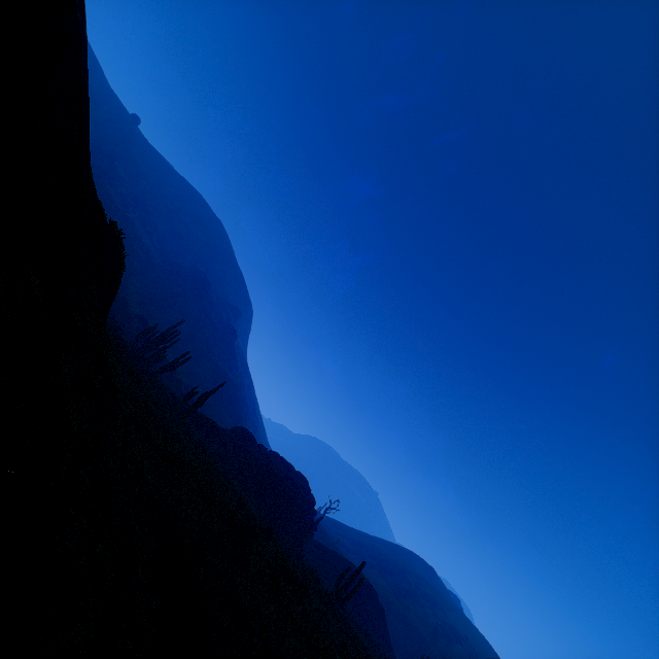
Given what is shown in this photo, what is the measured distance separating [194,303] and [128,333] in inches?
1290

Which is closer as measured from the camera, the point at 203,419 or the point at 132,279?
the point at 203,419

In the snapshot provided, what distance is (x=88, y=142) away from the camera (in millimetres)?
5535

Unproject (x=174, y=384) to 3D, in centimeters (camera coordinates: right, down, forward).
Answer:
(-2096, 745, 4456)

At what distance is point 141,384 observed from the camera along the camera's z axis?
16672 millimetres

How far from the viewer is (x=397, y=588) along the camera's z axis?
64688mm

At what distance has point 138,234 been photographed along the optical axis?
7050 centimetres

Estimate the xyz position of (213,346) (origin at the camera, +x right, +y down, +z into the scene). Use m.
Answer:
(-25.73, 3.77, 73.19)

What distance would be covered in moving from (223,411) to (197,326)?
62.9ft

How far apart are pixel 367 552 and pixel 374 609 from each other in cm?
4136

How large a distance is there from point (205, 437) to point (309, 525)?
1488 centimetres

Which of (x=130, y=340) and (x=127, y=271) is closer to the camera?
(x=130, y=340)

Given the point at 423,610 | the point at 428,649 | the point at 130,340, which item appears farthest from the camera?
the point at 423,610

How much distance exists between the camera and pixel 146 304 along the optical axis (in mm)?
60844

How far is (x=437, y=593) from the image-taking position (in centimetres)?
7225

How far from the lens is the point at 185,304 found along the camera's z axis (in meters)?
70.7

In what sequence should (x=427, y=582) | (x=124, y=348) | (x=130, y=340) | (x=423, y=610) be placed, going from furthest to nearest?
(x=427, y=582)
(x=423, y=610)
(x=130, y=340)
(x=124, y=348)

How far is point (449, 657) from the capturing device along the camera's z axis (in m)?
54.9

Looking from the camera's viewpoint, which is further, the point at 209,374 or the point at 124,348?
the point at 209,374

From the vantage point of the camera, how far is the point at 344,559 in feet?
133

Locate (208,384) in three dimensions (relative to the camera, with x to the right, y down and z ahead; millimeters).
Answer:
(-23339, 10627, 63562)

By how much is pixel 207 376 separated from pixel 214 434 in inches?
1379

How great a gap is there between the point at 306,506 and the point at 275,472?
205 inches
